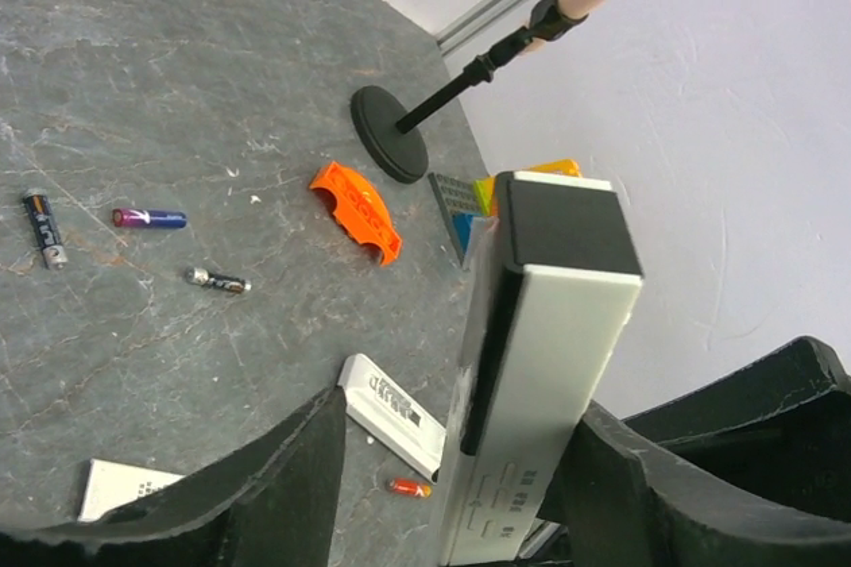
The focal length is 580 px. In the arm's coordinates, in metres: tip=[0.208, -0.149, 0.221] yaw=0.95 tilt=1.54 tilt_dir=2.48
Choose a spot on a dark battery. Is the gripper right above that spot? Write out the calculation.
Dark battery: pixel (34, 199)
Spot straight below the gripper: (61, 552)
Gap right in the picture ≈ -0.079 m
Gap up in the picture ≈ 0.154 m
Picture right, in the arm's axes = (cos(yaw), sin(yaw)) = (cos(0.95), sin(0.95)) = (0.582, 0.813)
Picture up, in the arm's axes = (-sin(yaw), cos(yaw)) = (-0.813, 0.582)
Move = gap right × picture right + gap up × picture up = -0.079 × (0.582, 0.813) + 0.154 × (-0.813, 0.582) = (-0.171, 0.025) m
Target = tip + move = (0.208, -0.149) + (-0.171, 0.025) = (0.037, -0.124) m
Length of the move = √((-0.171)² + 0.025²) = 0.173 m
Lined up (within 0.02 m)? 0.173 ≥ 0.02, so no
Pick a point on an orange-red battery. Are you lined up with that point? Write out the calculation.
Orange-red battery: pixel (403, 486)
Spot straight below the gripper: (61, 552)
Gap right in the picture ≈ 0.220 m
Gap up in the picture ≈ 0.100 m
Picture right, in the arm's axes = (cos(yaw), sin(yaw)) = (cos(0.95), sin(0.95)) = (0.582, 0.813)
Picture up, in the arm's axes = (-sin(yaw), cos(yaw)) = (-0.813, 0.582)
Move = gap right × picture right + gap up × picture up = 0.220 × (0.582, 0.813) + 0.100 × (-0.813, 0.582) = (0.047, 0.237) m
Target = tip + move = (0.208, -0.149) + (0.047, 0.237) = (0.255, 0.088) m
Length of the move = √(0.047² + 0.237²) = 0.242 m
Lined up (within 0.02 m)? 0.242 ≥ 0.02, so no
